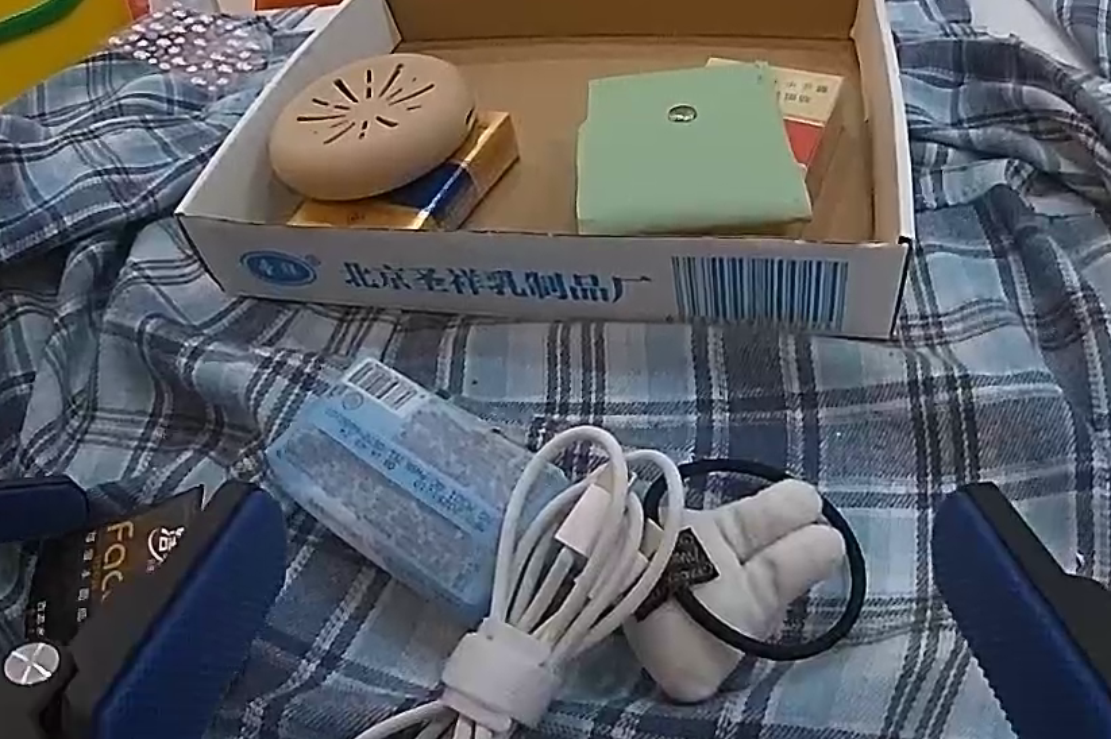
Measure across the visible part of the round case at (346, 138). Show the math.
True size ≈ 8.0 cm
Endpoints: (272, 172), (470, 82)
Apparent size = √((470 − 272)² + (172 − 82)²) = 217 px
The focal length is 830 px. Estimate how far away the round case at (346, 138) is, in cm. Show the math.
Distance from the camera = focal length × true size ÷ apparent size = 830 × 8.0 ÷ 217 = 30.6 cm
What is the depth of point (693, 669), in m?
0.158
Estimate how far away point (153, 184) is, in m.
0.315
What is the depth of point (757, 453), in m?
0.210
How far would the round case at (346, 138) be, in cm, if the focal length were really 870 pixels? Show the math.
Distance from the camera = focal length × true size ÷ apparent size = 870 × 8.0 ÷ 217 = 32.1 cm
